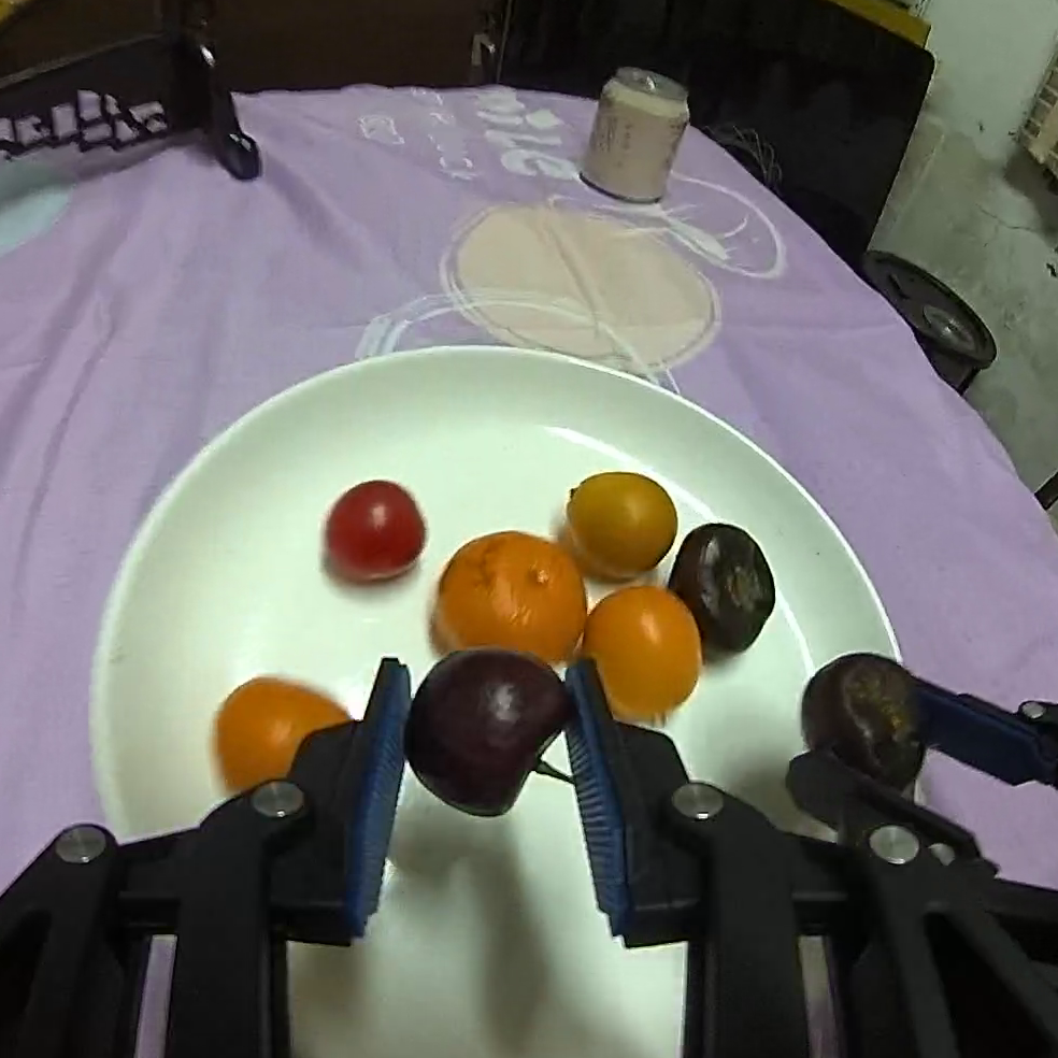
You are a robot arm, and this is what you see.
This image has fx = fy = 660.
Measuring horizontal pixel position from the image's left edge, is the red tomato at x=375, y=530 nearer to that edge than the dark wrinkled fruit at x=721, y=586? yes
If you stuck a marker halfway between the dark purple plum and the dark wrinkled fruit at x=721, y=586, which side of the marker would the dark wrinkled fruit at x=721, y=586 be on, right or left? right
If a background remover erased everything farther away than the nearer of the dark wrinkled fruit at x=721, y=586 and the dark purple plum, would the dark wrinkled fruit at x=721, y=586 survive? no
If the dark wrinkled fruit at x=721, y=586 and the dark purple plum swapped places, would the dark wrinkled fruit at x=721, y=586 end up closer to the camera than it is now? yes
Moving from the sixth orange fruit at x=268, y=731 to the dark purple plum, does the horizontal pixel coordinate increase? yes
